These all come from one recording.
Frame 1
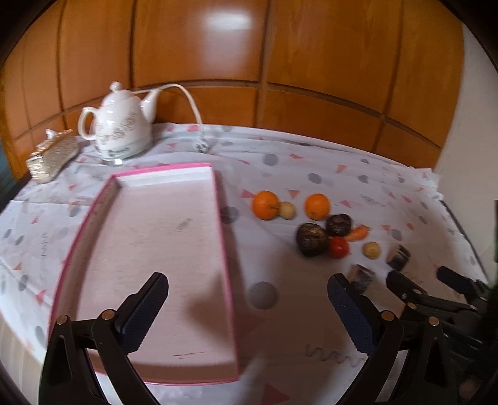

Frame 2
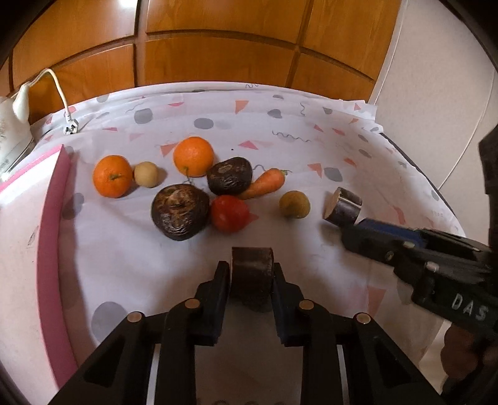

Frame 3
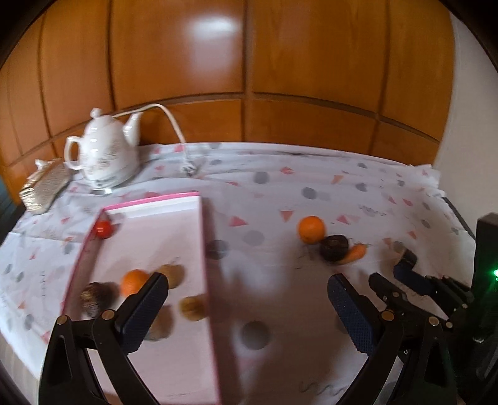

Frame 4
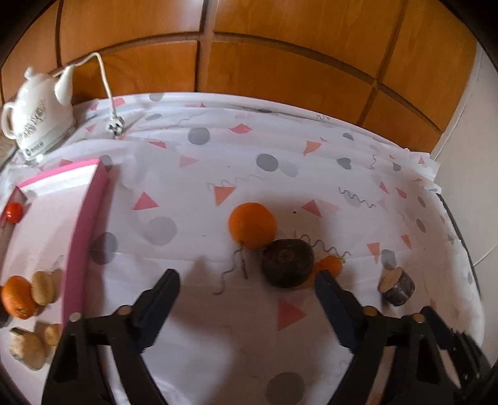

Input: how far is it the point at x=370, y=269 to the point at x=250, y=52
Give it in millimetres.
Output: Roughly 407 mm.
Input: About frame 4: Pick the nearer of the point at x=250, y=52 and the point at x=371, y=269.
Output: It's the point at x=371, y=269.
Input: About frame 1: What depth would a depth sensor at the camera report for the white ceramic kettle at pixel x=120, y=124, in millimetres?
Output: Around 315 mm.
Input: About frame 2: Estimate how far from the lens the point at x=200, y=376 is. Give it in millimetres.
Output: About 79 mm from the camera.
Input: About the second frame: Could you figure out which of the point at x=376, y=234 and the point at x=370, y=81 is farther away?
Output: the point at x=370, y=81
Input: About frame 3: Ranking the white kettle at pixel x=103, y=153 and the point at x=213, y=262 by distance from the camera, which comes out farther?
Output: Looks like the white kettle at pixel x=103, y=153.
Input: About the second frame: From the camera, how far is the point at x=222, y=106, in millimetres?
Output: 284 mm from the camera.
